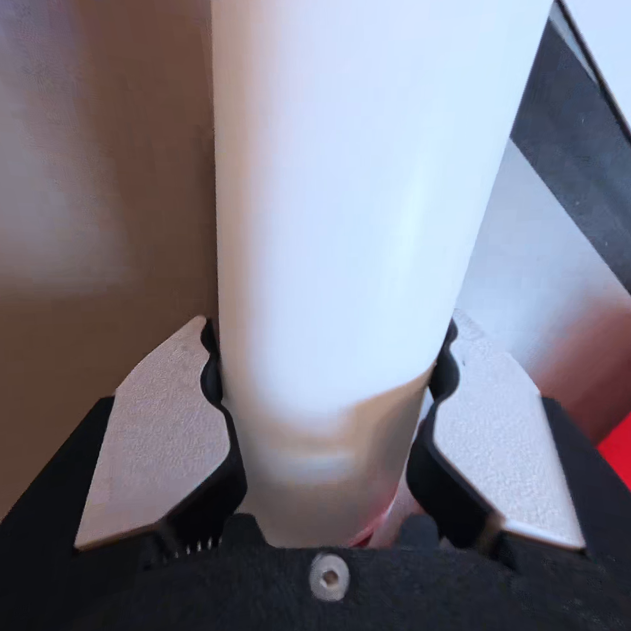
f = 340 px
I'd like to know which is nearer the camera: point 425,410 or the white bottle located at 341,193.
The white bottle located at 341,193.

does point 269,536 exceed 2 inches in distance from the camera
Yes.

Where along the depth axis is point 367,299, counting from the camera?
3.1 inches.

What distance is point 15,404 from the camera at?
8.2 inches.

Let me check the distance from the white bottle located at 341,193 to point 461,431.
2.3 inches.

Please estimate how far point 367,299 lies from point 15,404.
9.3 inches.

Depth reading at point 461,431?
2.9 inches.

